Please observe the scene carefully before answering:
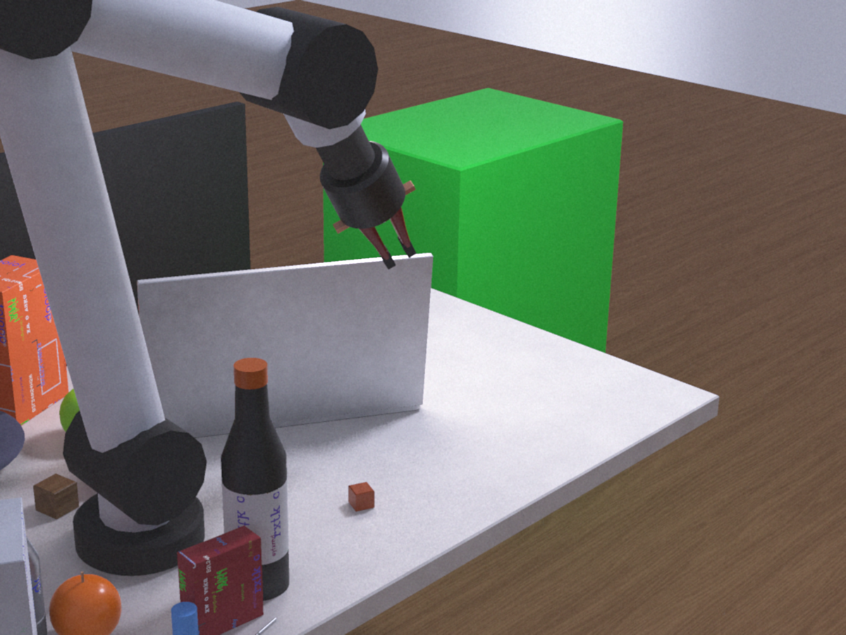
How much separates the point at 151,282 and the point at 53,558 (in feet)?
0.999

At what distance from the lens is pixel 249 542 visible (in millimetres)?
1234

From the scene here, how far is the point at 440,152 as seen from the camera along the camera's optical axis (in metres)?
2.414

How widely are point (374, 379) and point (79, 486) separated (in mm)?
356

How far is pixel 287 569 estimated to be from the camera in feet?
4.294

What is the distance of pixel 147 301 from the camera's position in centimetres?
147.6

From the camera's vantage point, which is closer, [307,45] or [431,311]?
[307,45]

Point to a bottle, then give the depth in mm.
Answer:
(257, 475), 1242 mm

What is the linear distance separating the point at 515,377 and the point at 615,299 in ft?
6.383

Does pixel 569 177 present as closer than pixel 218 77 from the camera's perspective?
No

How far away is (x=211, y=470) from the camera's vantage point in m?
1.519

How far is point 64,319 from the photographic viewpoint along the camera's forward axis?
4.033 feet

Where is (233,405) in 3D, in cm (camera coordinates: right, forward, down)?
(-21.7, 157.6, 10.0)

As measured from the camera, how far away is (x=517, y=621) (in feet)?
7.651

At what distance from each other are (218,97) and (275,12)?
4306 mm

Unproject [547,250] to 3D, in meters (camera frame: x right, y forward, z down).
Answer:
(0.232, 2.575, -0.126)

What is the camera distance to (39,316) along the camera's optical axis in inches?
63.03

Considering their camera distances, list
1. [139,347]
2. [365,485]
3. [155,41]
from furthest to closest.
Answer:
[365,485] > [139,347] > [155,41]
